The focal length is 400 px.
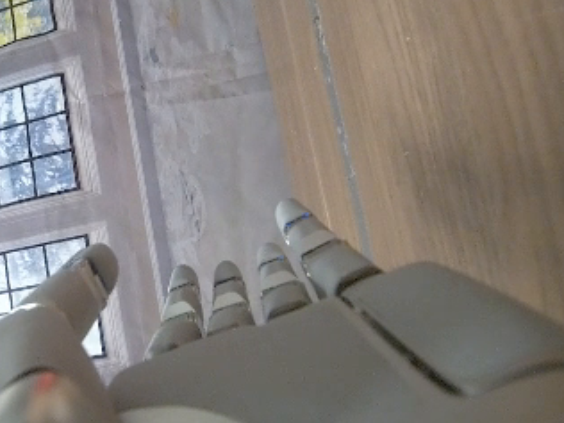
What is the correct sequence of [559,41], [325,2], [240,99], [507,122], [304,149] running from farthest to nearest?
1. [240,99]
2. [304,149]
3. [325,2]
4. [507,122]
5. [559,41]

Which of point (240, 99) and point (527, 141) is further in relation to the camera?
point (240, 99)

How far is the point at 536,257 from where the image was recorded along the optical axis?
161 mm

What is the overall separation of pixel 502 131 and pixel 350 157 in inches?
6.30

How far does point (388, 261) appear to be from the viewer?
293 mm

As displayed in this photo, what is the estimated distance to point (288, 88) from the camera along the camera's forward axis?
0.478 m

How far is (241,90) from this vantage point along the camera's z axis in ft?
1.901

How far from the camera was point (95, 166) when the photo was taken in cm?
53.0

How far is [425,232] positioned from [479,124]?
0.071 metres

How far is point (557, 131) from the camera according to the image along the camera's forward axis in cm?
14.3

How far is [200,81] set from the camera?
1.869 ft

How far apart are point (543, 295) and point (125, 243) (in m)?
0.475

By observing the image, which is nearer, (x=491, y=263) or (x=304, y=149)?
(x=491, y=263)

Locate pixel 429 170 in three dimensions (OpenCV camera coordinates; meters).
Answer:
(0.064, -0.017, 0.217)

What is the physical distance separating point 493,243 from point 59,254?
515mm

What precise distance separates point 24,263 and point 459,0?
1.849ft

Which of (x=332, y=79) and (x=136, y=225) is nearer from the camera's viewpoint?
(x=332, y=79)

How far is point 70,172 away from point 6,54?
20.5 cm

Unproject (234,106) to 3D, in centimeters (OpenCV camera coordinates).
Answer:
(-7.1, -13.8, 57.6)

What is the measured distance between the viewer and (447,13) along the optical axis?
7.05 inches

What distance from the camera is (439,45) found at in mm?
188

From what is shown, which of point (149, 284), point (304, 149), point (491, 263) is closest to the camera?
point (491, 263)

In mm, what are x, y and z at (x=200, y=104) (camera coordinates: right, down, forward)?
(-118, -141, 566)
